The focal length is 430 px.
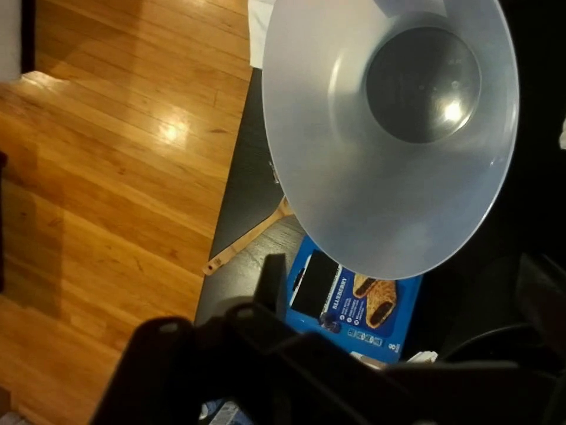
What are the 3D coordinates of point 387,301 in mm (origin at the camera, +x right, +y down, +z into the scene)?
(154, 131, 624)

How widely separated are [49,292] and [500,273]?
2237 mm

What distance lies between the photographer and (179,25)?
4.909 ft

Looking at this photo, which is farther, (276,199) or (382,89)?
(276,199)

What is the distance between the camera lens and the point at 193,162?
1.66m

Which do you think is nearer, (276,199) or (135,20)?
(276,199)

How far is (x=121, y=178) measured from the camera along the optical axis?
71.56 inches

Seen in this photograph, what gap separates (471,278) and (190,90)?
1222mm

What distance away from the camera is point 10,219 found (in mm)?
2187

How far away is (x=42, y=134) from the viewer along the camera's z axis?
192.5cm

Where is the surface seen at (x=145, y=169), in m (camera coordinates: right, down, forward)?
(-0.535, -0.167, 1.753)

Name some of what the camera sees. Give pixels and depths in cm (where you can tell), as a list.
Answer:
- blue box (349, 307): 63.8 cm
- white bin (355, 195)

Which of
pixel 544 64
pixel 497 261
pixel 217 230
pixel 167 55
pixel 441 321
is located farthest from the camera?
pixel 167 55

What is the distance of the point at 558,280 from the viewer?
12.7 centimetres

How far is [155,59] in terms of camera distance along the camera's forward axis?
1575 millimetres

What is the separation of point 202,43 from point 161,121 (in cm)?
33.4

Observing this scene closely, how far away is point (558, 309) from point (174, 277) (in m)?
1.85

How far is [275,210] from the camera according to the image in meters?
0.74
